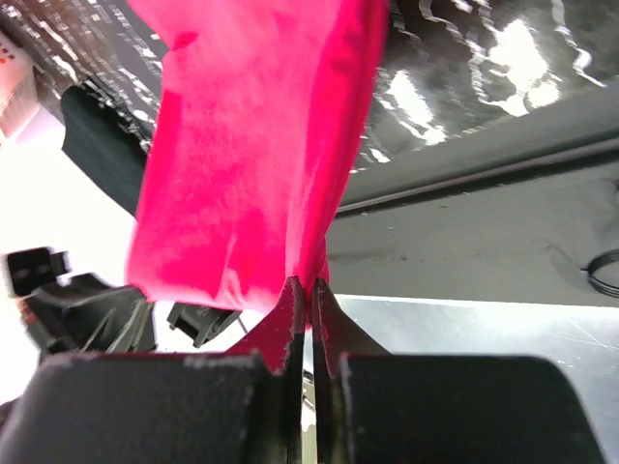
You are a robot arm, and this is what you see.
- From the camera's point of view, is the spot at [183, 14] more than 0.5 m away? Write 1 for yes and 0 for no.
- 0
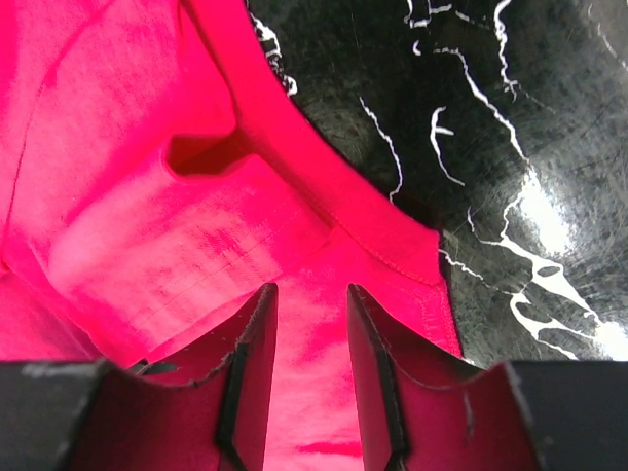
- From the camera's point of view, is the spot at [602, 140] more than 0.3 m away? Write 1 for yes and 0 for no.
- 0
